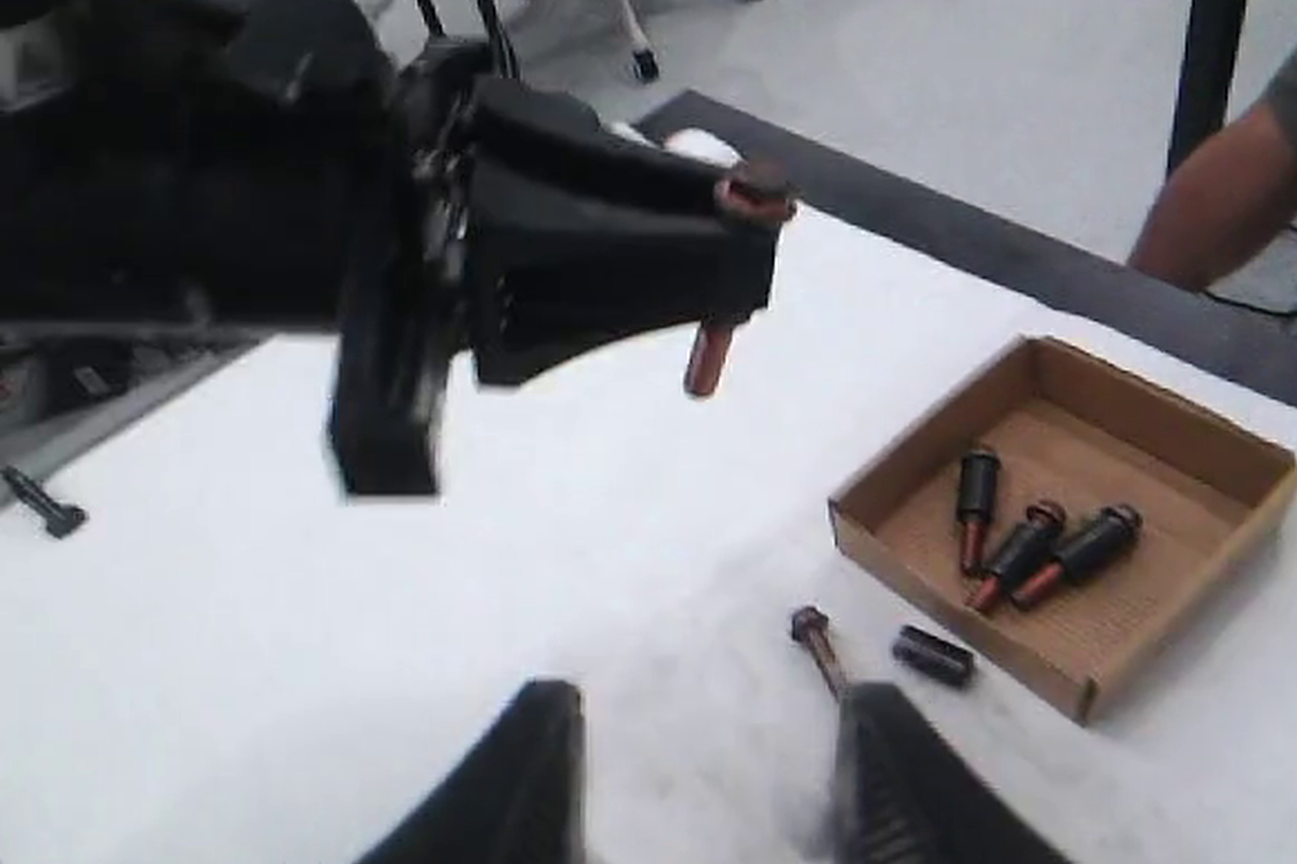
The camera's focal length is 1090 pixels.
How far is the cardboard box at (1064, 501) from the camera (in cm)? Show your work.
Actual size ≈ 15.5 cm
Opposite edges: (935, 409), (1200, 599)
Size in pixels = √((1200 - 935)² + (599 - 409)²) = 326 px
Depth = focal length × actual size / size in pixels = 1090 × 15.5 / 326 = 51.8 cm
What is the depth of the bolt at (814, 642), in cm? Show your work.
Actual size ≈ 4.2 cm
Opposite edges: (803, 608), (832, 694)
Size in pixels = √((832 - 803)² + (694 - 608)²) = 91 px
Depth = focal length × actual size / size in pixels = 1090 × 4.2 / 91 = 50.3 cm
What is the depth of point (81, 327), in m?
0.23
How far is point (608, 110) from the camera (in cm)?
222.2
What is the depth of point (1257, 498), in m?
0.52
